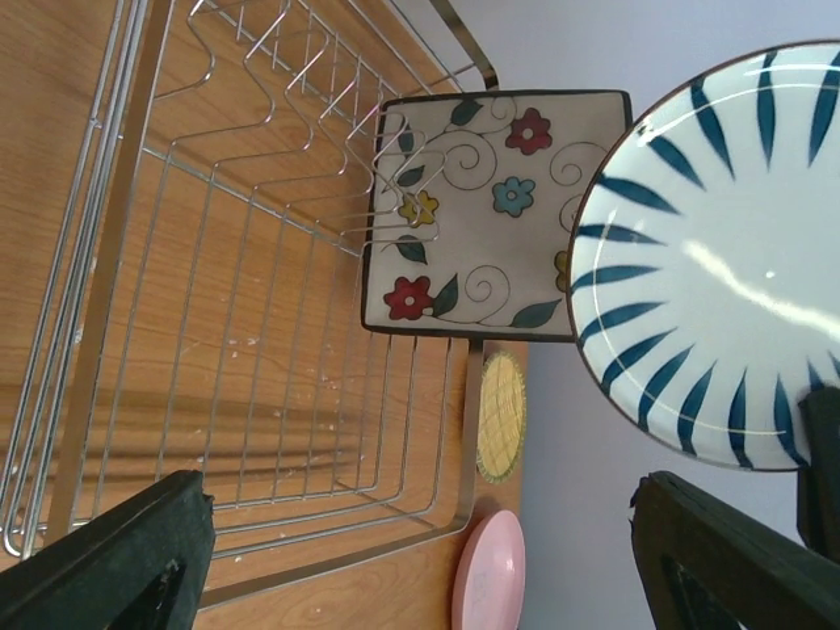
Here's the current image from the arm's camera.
[request] To move the striped plate at pixel (x=704, y=269) off the picture by the shortest route, should it be slid left or right?
[reply] Right
[request] If the image were cropped to keep only x >= width / 2, would the striped plate at pixel (x=704, y=269) be cut out?
[reply] No
